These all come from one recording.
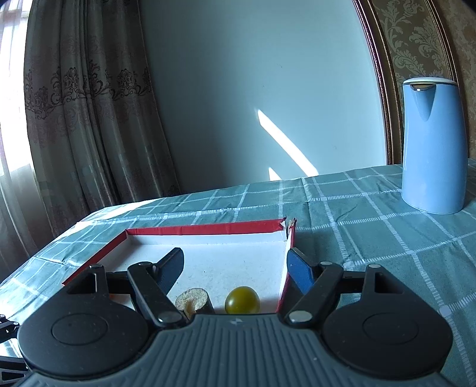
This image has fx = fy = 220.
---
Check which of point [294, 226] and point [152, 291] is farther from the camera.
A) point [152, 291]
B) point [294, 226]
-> B)
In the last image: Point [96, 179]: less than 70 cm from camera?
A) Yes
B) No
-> B)
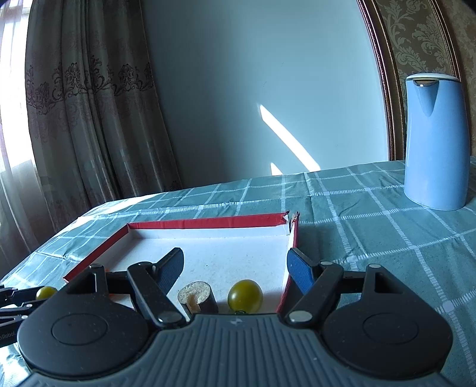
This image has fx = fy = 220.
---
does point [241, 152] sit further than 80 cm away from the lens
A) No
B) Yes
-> B)
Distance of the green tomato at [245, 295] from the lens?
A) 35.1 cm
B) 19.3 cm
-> B)
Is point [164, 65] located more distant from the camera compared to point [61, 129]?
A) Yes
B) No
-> A)
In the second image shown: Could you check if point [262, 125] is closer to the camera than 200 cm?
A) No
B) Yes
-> B)
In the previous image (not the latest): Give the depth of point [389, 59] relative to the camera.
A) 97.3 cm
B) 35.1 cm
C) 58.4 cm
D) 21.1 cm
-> C)
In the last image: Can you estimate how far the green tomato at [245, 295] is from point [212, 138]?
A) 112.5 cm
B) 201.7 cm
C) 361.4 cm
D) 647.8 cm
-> A)
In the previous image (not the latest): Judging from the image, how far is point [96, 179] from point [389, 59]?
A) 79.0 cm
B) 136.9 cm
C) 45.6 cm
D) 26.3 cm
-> B)
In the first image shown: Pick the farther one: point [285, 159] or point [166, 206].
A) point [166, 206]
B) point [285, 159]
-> B)
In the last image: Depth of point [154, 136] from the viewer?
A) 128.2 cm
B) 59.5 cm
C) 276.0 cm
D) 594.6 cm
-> A)
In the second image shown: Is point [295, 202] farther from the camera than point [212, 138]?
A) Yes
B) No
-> B)
